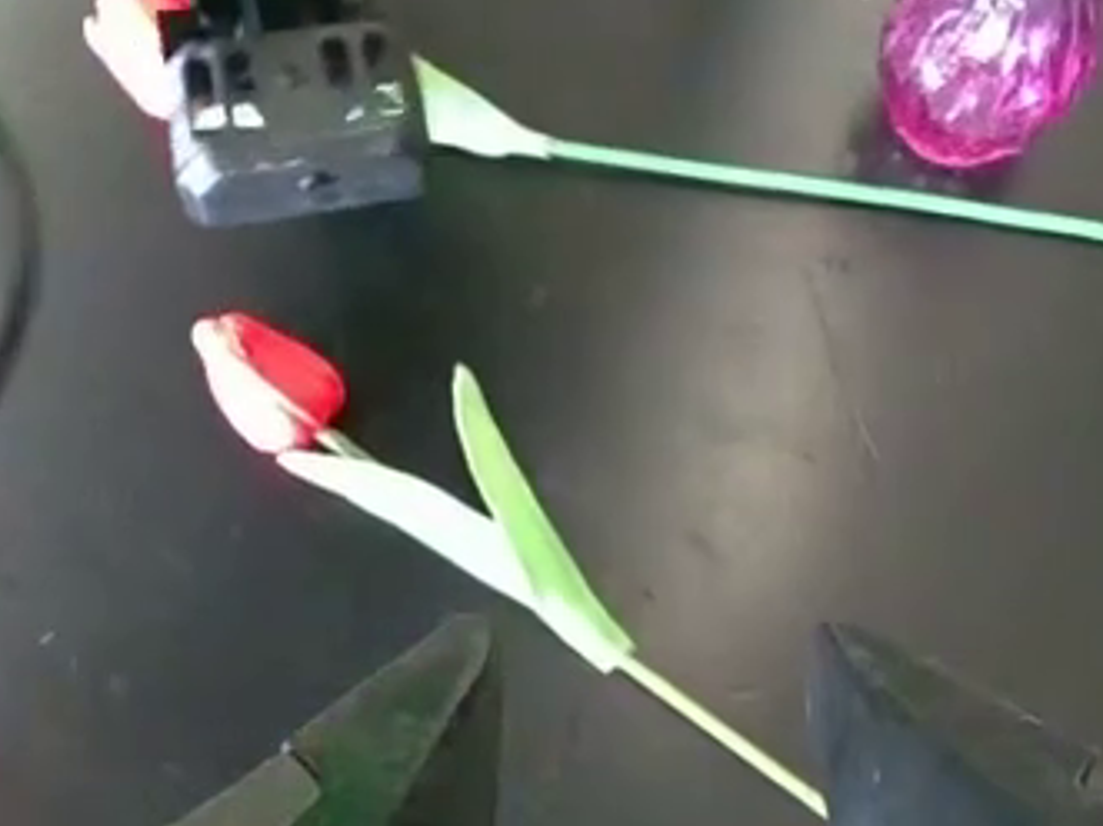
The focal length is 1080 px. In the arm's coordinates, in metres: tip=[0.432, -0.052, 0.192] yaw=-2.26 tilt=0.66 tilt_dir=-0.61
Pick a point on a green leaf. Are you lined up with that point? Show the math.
Green leaf: at (568, 604)
Where the gripper would land if it went straight down: (655, 772)
Offset right in the picture ≈ -0.023 m
Offset up in the picture ≈ 0.046 m
Picture right, in the arm's axes = (cos(yaw), sin(yaw)) = (cos(-2.26), sin(-2.26)) = (-0.636, -0.772)
Picture up, in the arm's axes = (-sin(yaw), cos(yaw)) = (0.772, -0.636)
Move = offset right × picture right + offset up × picture up = -0.023 × (-0.636, -0.772) + 0.046 × (0.772, -0.636) = (0.050, -0.011) m
Target = tip + move = (0.432, -0.052) + (0.050, -0.011) = (0.482, -0.063) m
Distance to move = √(0.050² + (-0.011)²) = 0.051 m
Lined up (within 0.02 m)? 0.051 ≥ 0.02, so no
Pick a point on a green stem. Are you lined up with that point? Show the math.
Green stem: at (611, 158)
Where the gripper would land if it went straight down: (655, 772)
Offset right in the picture ≈ -0.008 m
Offset up in the picture ≈ 0.189 m
Picture right, in the arm's axes = (cos(yaw), sin(yaw)) = (cos(-2.26), sin(-2.26)) = (-0.636, -0.772)
Picture up, in the arm's axes = (-sin(yaw), cos(yaw)) = (0.772, -0.636)
Move = offset right × picture right + offset up × picture up = -0.008 × (-0.636, -0.772) + 0.189 × (0.772, -0.636) = (0.151, -0.114) m
Target = tip + move = (0.432, -0.052) + (0.151, -0.114) = (0.583, -0.166) m
Distance to move = √(0.151² + (-0.114)²) = 0.189 m
Lined up (within 0.02 m)? 0.189 ≥ 0.02, so no
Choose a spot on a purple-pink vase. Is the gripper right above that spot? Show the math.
Purple-pink vase: at (998, 21)
Where the gripper would land if it went straight down: (655, 772)
Offset right in the picture ≈ 0.099 m
Offset up in the picture ≈ 0.196 m
Picture right, in the arm's axes = (cos(yaw), sin(yaw)) = (cos(-2.26), sin(-2.26)) = (-0.636, -0.772)
Picture up, in the arm's axes = (-sin(yaw), cos(yaw)) = (0.772, -0.636)
Move = offset right × picture right + offset up × picture up = 0.099 × (-0.636, -0.772) + 0.196 × (0.772, -0.636) = (0.088, -0.201) m
Target = tip + move = (0.432, -0.052) + (0.088, -0.201) = (0.520, -0.253) m
Distance to move = √(0.088² + (-0.201)²) = 0.219 m
Lined up (within 0.02 m)? 0.219 ≥ 0.02, so no
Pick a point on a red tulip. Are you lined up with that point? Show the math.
Red tulip: at (278, 388)
Where the gripper would land if it went straight down: (655, 772)
Offset right in the picture ≈ -0.104 m
Offset up in the picture ≈ 0.105 m
Picture right, in the arm's axes = (cos(yaw), sin(yaw)) = (cos(-2.26), sin(-2.26)) = (-0.636, -0.772)
Picture up, in the arm's axes = (-sin(yaw), cos(yaw)) = (0.772, -0.636)
Move = offset right × picture right + offset up × picture up = -0.104 × (-0.636, -0.772) + 0.105 × (0.772, -0.636) = (0.147, 0.014) m
Target = tip + move = (0.432, -0.052) + (0.147, 0.014) = (0.579, -0.038) m
Distance to move = √(0.147² + 0.014²) = 0.148 m
Lined up (within 0.02 m)? 0.148 ≥ 0.02, so no
